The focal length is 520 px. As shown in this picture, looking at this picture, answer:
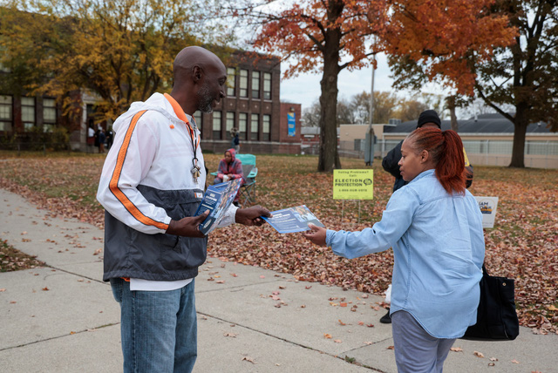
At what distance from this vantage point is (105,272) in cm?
230

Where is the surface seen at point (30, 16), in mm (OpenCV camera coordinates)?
(-14223, -9690, 29594)

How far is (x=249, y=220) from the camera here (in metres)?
2.78

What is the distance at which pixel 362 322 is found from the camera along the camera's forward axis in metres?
5.13

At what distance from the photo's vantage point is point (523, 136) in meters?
33.7

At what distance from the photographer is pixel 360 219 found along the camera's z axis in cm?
1119

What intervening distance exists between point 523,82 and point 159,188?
3517cm

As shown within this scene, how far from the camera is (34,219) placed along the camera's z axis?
11.3 m

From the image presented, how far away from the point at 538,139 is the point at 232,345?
4667 centimetres

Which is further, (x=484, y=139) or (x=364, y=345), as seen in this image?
(x=484, y=139)

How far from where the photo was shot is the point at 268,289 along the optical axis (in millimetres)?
6340

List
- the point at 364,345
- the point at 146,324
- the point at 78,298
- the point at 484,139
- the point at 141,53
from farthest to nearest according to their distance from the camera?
the point at 484,139 > the point at 141,53 > the point at 78,298 > the point at 364,345 > the point at 146,324

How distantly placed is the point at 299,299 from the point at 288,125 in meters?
49.6

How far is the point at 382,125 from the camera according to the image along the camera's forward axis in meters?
66.9

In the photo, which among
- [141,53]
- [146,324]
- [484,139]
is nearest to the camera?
[146,324]

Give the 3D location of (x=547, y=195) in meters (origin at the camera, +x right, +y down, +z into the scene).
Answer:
(8.17, 0.28, 15.73)

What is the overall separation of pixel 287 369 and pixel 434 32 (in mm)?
16457

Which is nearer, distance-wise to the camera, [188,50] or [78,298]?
[188,50]

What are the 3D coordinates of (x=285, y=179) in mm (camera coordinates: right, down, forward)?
(230, -230, 18203)

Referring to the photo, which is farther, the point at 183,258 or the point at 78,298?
the point at 78,298

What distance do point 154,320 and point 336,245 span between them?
0.97 meters

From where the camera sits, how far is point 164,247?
2281mm

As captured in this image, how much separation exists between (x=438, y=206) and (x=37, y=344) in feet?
11.6
